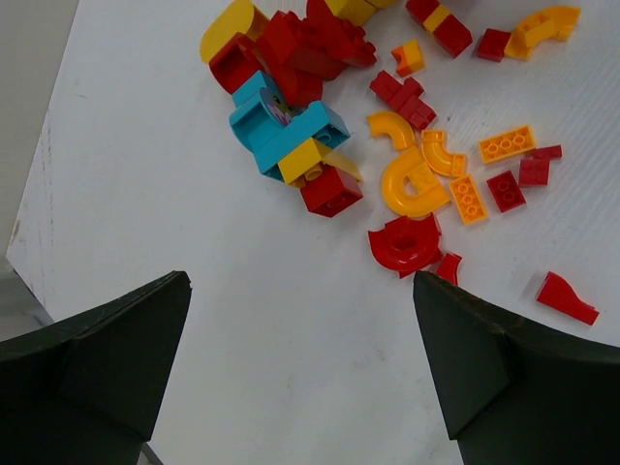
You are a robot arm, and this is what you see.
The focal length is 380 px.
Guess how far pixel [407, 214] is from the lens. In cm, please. 27.7 cm
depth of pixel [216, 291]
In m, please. 0.378 m
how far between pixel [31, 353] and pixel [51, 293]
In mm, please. 546 mm
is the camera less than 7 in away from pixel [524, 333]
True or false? true
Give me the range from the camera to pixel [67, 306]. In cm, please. 50.4 cm
